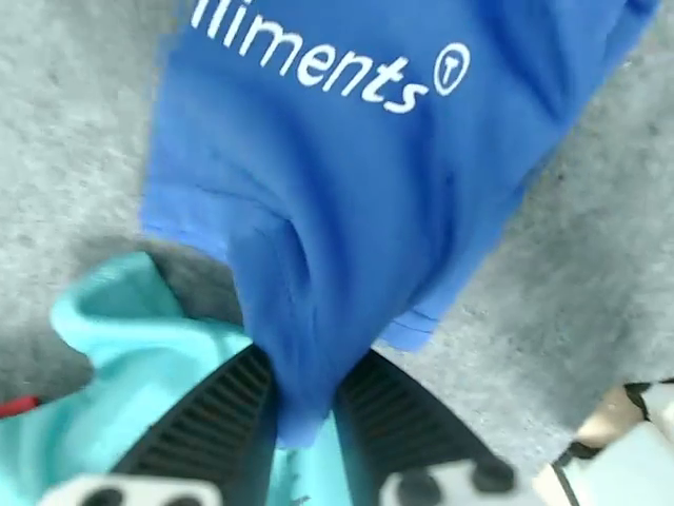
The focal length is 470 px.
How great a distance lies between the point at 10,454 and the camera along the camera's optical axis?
178mm

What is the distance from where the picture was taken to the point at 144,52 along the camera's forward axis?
17.7cm

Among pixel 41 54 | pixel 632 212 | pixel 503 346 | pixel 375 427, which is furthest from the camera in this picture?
pixel 503 346

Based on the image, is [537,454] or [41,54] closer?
[41,54]

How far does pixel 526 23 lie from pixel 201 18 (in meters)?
0.109

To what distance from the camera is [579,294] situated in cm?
21.2

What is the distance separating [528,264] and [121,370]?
17.7cm

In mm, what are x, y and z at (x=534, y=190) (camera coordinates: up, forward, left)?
(26, 194, -81)

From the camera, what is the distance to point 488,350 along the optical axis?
0.223 metres

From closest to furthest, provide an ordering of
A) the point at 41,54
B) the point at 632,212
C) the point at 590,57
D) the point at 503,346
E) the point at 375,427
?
the point at 375,427 → the point at 590,57 → the point at 41,54 → the point at 632,212 → the point at 503,346

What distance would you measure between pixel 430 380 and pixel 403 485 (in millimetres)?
162

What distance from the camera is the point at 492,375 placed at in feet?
0.747

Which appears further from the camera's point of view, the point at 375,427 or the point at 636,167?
the point at 636,167

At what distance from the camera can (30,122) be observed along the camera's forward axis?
7.34 inches

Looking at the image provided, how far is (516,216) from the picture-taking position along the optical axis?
0.651 feet

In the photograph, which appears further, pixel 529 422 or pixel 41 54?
pixel 529 422

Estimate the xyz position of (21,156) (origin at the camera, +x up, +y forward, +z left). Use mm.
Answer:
(39, 191, 126)

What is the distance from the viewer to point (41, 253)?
206 mm

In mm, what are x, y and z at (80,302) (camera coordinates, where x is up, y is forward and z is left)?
(-18, 179, 96)

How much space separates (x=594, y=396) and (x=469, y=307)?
0.080 metres

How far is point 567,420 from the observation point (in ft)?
0.772

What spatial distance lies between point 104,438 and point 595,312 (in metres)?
0.212

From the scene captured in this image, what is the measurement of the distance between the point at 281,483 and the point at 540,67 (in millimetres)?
178
